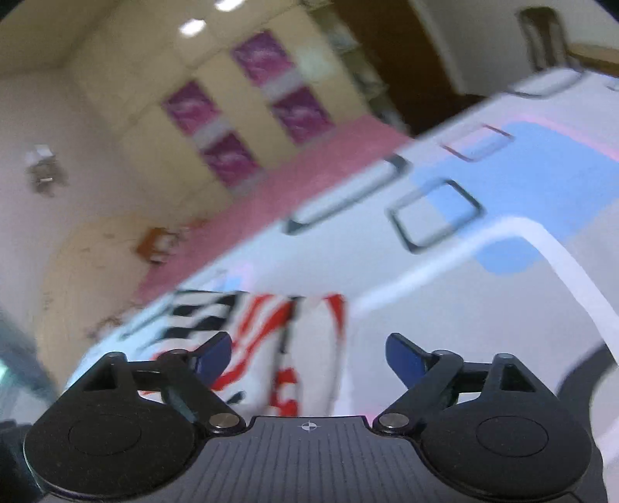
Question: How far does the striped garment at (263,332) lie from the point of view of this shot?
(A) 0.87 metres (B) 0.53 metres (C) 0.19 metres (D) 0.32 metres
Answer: (D)

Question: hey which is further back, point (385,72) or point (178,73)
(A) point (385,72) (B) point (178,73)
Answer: (A)

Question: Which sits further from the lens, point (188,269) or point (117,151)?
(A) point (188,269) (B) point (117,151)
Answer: (B)

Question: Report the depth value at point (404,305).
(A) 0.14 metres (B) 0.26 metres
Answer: (B)

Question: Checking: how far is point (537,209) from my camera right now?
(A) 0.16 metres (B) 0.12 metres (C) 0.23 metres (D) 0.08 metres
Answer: (C)

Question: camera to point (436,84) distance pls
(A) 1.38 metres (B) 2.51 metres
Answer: (B)

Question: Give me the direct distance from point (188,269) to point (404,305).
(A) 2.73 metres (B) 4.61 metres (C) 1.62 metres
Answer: (C)

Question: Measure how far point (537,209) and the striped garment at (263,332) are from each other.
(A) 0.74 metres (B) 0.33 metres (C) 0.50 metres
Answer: (B)

